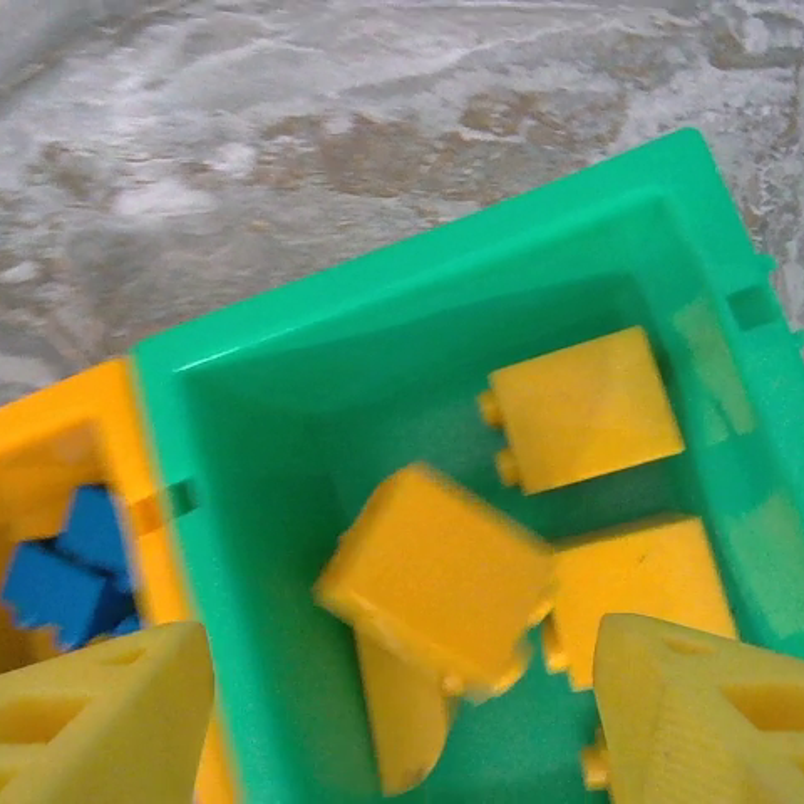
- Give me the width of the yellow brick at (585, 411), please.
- 3.9 cm.
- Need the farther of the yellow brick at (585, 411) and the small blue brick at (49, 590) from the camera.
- The small blue brick.
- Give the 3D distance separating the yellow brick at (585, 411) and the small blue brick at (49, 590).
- 15.9 cm.
